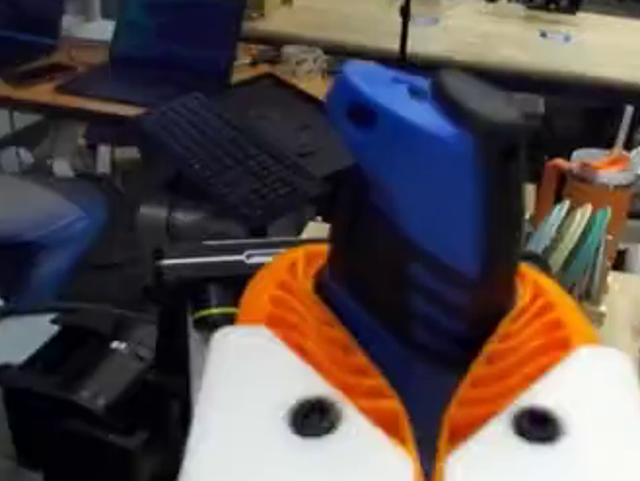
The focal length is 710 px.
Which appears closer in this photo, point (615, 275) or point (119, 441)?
point (119, 441)

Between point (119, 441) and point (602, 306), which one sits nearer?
point (119, 441)

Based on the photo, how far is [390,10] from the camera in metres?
2.543

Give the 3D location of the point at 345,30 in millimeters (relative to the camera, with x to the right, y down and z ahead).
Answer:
(82, -664, 2240)

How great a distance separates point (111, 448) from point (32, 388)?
4.8 cm

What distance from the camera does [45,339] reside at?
1.286 ft

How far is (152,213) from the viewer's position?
1.574 meters

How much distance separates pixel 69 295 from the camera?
6.533 feet

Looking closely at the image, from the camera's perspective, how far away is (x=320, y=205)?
101.1cm

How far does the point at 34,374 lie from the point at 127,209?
1880mm

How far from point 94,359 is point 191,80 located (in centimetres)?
156.3

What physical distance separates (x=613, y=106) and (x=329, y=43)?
2.838 ft

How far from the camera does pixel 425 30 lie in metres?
2.260

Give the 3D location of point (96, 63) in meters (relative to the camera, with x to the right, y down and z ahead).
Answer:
(-0.568, -0.458, 1.914)

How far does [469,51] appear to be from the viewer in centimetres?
208.5

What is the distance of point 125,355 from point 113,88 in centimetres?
148.0

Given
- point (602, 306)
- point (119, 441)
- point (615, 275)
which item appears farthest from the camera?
point (615, 275)

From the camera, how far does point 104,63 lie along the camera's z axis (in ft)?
6.281

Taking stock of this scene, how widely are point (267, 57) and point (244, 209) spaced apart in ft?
3.593

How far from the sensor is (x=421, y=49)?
2039 millimetres

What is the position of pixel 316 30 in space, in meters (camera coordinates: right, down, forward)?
(-0.009, -0.653, 2.216)

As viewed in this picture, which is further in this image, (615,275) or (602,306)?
(615,275)

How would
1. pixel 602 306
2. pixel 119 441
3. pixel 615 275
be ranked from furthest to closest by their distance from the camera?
pixel 615 275
pixel 602 306
pixel 119 441
